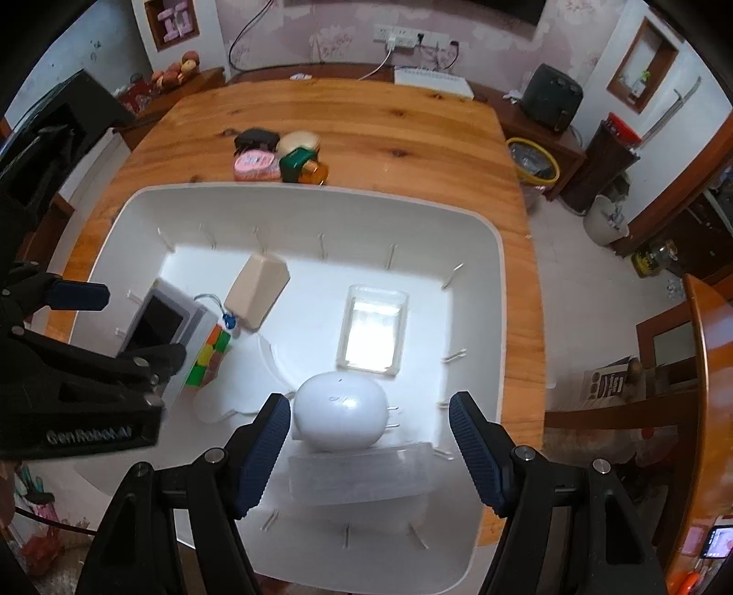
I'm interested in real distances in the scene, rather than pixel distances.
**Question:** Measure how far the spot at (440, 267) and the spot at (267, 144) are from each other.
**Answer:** 24.7 centimeters

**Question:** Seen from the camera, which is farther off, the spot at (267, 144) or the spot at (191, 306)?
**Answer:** the spot at (267, 144)

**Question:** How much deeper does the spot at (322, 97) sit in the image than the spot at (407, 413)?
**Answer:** 13.2 centimeters

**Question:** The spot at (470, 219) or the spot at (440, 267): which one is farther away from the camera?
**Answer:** the spot at (440, 267)

